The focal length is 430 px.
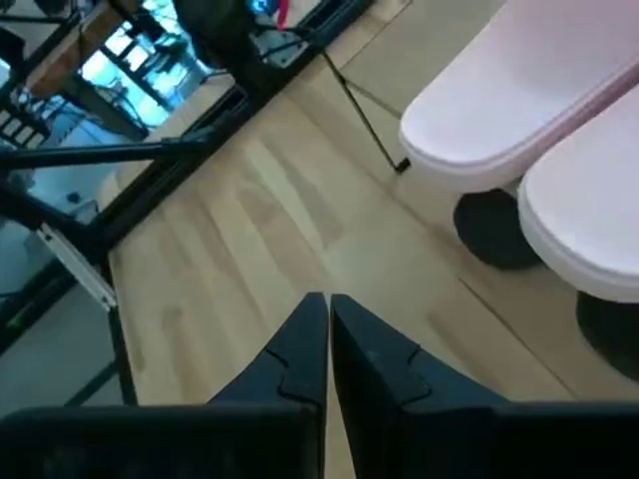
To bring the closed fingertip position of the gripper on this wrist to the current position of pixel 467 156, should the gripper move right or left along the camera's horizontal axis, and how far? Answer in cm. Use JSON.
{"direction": "right", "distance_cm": 6.8}

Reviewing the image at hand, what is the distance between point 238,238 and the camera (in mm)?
533

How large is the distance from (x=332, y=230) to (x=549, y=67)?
0.279 metres

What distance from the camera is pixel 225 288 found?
1.661 ft

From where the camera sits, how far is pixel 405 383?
0.064 metres

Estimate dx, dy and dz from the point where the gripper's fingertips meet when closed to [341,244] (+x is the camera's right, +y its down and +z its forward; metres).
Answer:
(0.018, -0.013, 0.346)

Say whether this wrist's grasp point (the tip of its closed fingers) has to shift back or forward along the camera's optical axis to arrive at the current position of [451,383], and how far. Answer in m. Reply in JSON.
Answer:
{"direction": "back", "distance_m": 0.045}

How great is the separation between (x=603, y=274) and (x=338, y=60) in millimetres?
507

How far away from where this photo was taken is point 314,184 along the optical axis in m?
0.513

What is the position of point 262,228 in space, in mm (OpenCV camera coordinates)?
(-69, -14, 522)

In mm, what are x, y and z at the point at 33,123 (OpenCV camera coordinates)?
(-1018, -415, 1477)

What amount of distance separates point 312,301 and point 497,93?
7.18 inches

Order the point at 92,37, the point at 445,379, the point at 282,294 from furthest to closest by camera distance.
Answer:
the point at 92,37, the point at 282,294, the point at 445,379

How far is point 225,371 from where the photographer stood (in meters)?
0.452

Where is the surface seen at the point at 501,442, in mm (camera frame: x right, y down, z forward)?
(16, 18, 39)

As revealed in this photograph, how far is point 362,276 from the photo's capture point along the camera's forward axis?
1.396ft

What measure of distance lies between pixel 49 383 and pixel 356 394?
2.160 ft

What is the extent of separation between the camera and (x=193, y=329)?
1.647 feet

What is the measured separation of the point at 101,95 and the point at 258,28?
1202 millimetres

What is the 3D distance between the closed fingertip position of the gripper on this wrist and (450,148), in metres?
0.143

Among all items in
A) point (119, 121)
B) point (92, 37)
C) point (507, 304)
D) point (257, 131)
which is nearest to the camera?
point (507, 304)

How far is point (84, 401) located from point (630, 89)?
0.619m

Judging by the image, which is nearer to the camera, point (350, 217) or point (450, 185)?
point (450, 185)

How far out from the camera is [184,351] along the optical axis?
492 mm

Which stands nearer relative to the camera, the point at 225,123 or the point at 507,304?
the point at 507,304

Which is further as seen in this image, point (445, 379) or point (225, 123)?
point (225, 123)

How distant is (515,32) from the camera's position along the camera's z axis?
24.2cm
